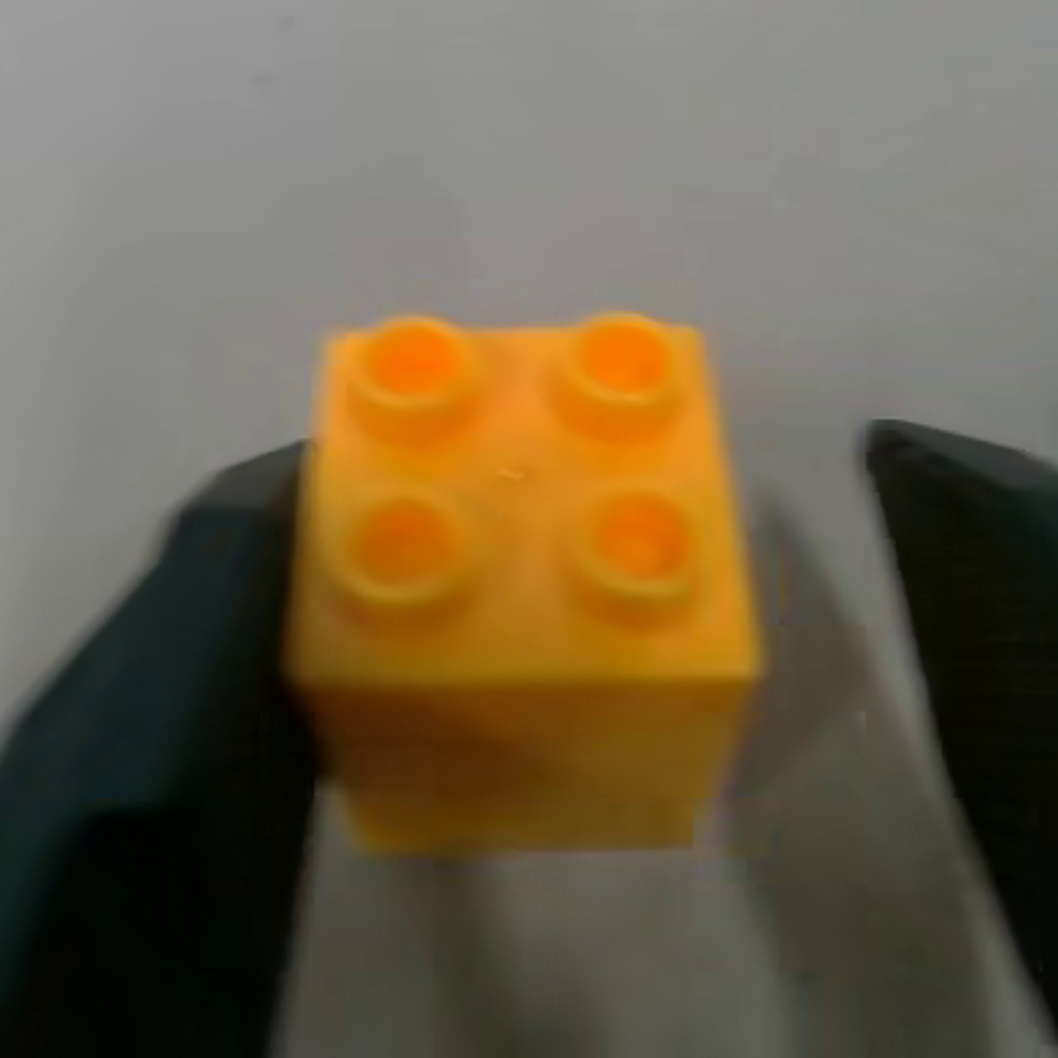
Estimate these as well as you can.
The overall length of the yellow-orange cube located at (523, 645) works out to 4.7cm.
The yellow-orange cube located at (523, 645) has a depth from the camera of 7.5cm.
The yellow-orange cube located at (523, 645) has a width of 3.3cm.
